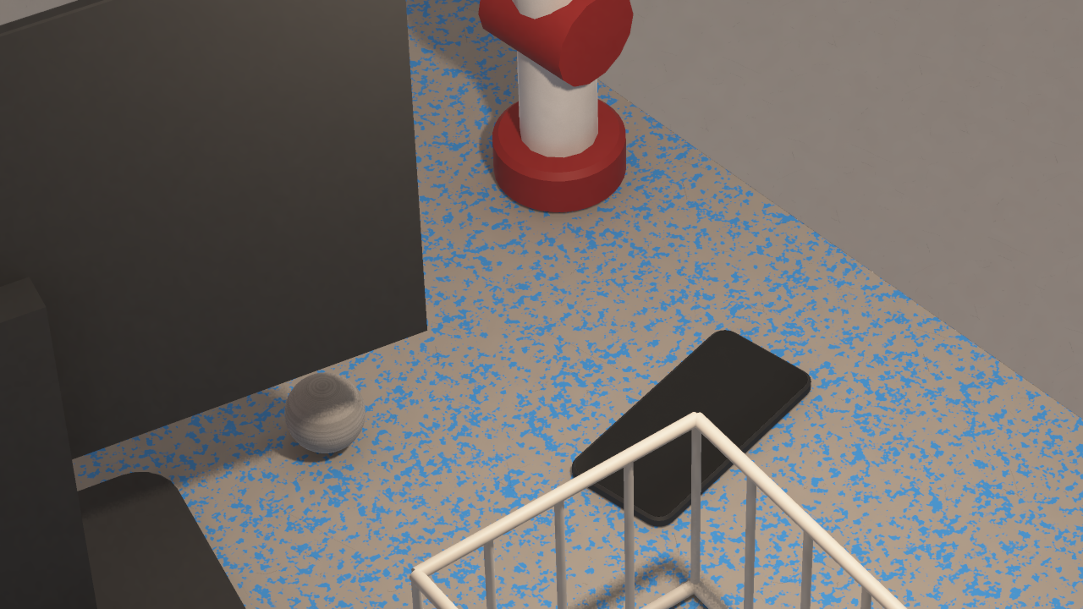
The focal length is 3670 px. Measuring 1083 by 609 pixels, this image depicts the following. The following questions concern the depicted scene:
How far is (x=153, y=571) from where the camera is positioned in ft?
6.980

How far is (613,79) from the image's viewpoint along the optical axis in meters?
3.537

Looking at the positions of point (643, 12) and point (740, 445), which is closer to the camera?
point (740, 445)

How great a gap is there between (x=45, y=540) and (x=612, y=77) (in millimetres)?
1600

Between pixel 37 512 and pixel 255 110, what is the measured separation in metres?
0.263

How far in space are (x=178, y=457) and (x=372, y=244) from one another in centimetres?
25.4

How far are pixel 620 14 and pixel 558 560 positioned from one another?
1.344ft

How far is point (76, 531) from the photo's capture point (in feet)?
6.635

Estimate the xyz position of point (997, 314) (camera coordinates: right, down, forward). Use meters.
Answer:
(0.411, 0.009, 3.301)

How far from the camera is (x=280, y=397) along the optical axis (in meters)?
2.237

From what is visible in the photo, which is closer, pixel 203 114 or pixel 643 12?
pixel 203 114

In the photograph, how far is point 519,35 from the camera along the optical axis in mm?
2261

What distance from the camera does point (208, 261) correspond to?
1.971 meters

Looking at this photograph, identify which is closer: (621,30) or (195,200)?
(195,200)

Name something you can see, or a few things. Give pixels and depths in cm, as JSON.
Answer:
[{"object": "phone", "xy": [711, 387], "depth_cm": 222.3}]

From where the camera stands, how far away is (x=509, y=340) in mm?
2266

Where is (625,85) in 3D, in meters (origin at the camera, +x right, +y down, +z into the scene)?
(0.081, -0.210, 3.530)

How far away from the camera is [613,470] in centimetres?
199.0
